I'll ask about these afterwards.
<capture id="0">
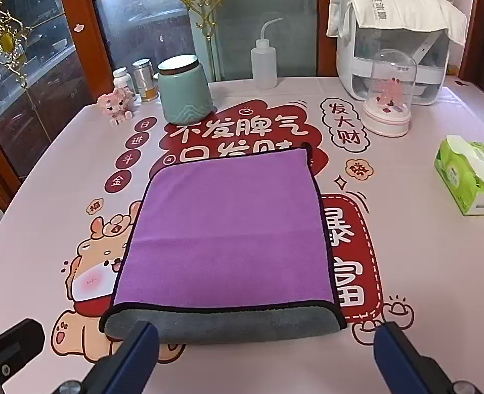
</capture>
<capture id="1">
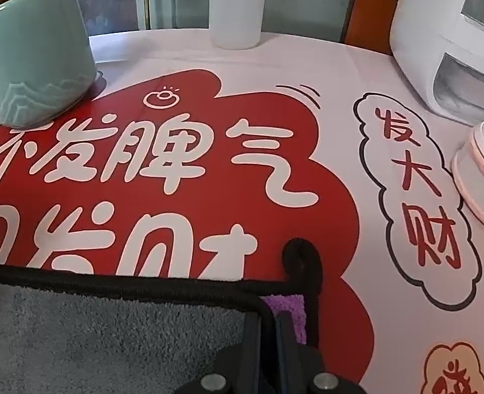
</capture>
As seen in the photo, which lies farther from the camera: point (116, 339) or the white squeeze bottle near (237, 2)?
The farther one is the white squeeze bottle near (237, 2).

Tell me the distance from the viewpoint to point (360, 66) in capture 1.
That's 33.0 centimeters.

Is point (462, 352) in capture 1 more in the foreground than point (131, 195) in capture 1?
yep

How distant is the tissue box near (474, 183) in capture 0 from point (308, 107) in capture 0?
About 40.4 centimeters, straight-line.

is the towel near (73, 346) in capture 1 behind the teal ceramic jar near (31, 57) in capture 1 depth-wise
nope

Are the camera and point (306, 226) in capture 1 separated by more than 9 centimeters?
yep

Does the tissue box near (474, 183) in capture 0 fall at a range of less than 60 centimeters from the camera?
yep

